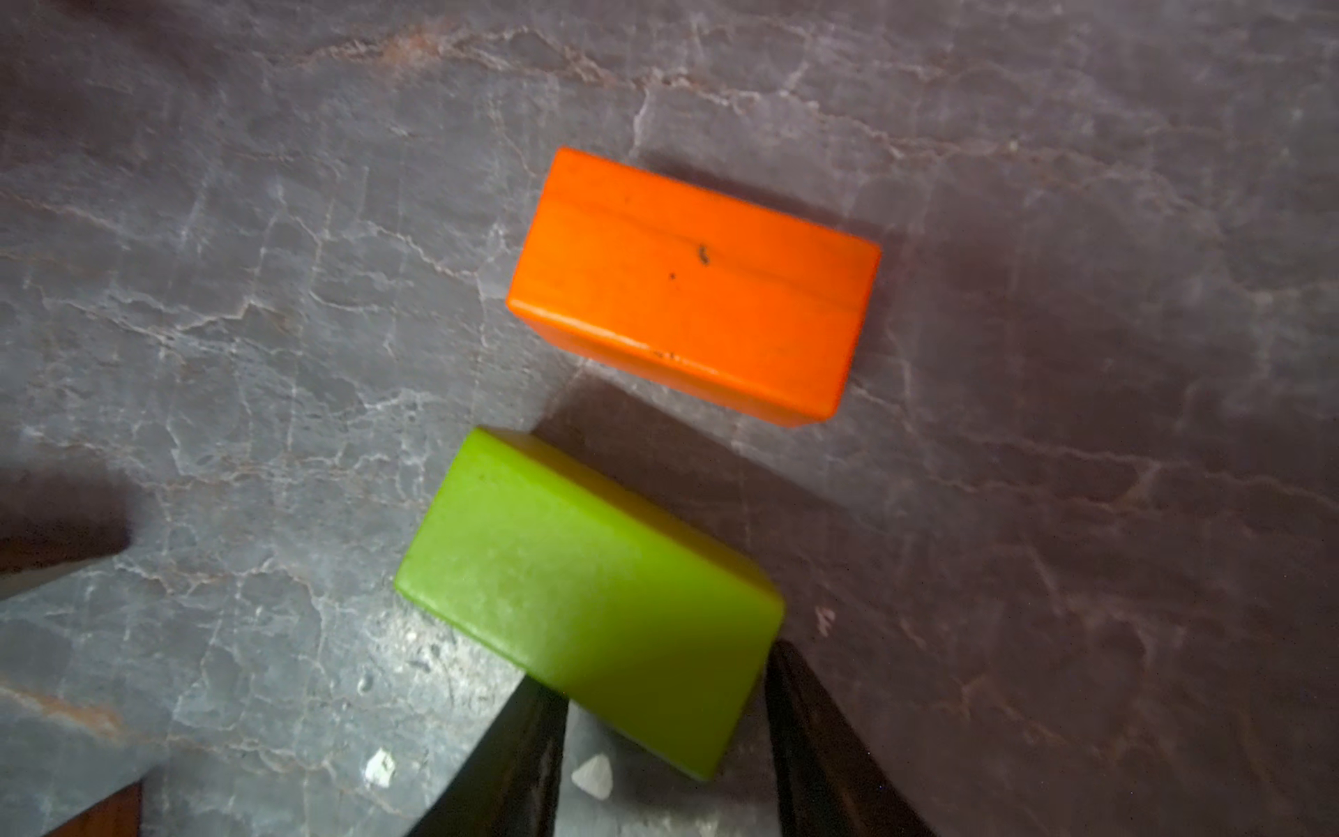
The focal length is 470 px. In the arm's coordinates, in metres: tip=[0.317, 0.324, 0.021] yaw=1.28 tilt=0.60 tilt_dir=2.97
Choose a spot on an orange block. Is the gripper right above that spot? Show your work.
Orange block: at (695, 282)
Where the gripper would land: (664, 677)
Gap right in the image ≈ 0.007 m
Gap up in the image ≈ 0.069 m
Image right, in the arm's axes = (cos(yaw), sin(yaw)) = (cos(1.28), sin(1.28)) = (0.287, 0.958)
Image up, in the arm's axes = (-sin(yaw), cos(yaw)) = (-0.958, 0.287)
Move = gap right × image right + gap up × image up = 0.007 × (0.287, 0.958) + 0.069 × (-0.958, 0.287) = (-0.064, 0.027) m
New position = tip + move = (0.317, 0.324) + (-0.064, 0.027) = (0.253, 0.351) m
Distance to move = √((-0.064)² + 0.027²) = 0.069 m
Lined up (within 0.02 m)? 0.069 ≥ 0.02, so no
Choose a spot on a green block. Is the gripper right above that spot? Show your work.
Green block: at (587, 602)
Where the gripper would land: (664, 677)
Gap right in the image ≈ -0.012 m
Gap up in the image ≈ 0.018 m
Image right, in the arm's axes = (cos(yaw), sin(yaw)) = (cos(1.28), sin(1.28)) = (0.287, 0.958)
Image up, in the arm's axes = (-sin(yaw), cos(yaw)) = (-0.958, 0.287)
Move = gap right × image right + gap up × image up = -0.012 × (0.287, 0.958) + 0.018 × (-0.958, 0.287) = (-0.021, -0.006) m
New position = tip + move = (0.317, 0.324) + (-0.021, -0.006) = (0.296, 0.318) m
Distance to move = √((-0.021)² + (-0.006)²) = 0.022 m
Lined up (within 0.02 m)? 0.022 ≥ 0.02, so no
